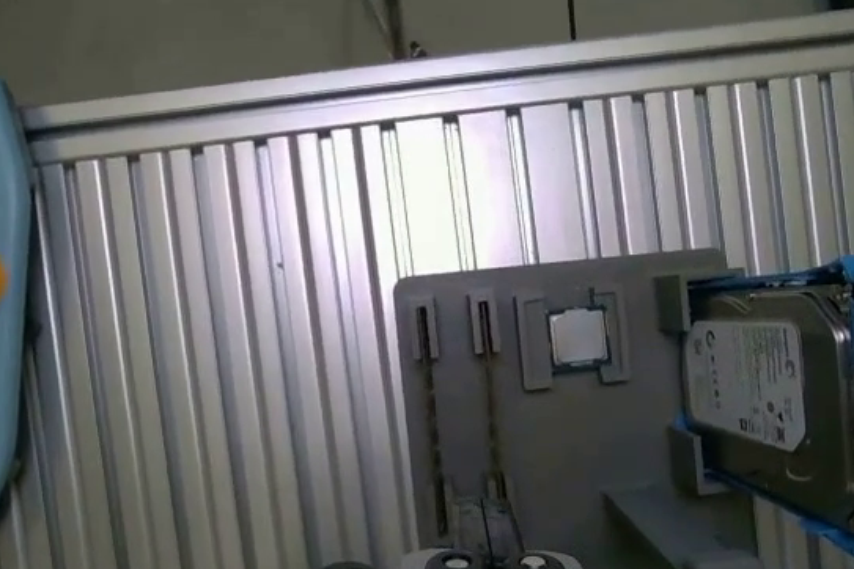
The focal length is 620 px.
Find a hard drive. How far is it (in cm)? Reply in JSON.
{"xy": [790, 392], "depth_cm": 27.3}
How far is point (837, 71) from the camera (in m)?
0.39
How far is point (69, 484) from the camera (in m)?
0.39
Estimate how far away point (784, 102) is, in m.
0.39
